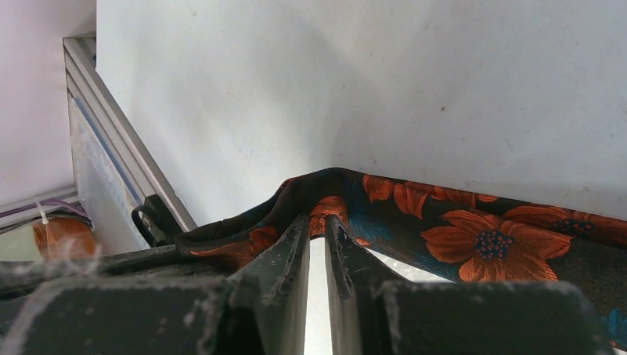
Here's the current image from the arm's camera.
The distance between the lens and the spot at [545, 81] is 3.8 in.
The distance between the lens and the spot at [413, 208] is 5.0 in.
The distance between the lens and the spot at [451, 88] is 4.5 in.
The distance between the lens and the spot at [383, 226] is 5.4 in.
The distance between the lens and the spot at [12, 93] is 15.2 in.
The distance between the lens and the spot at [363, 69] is 5.4 in.
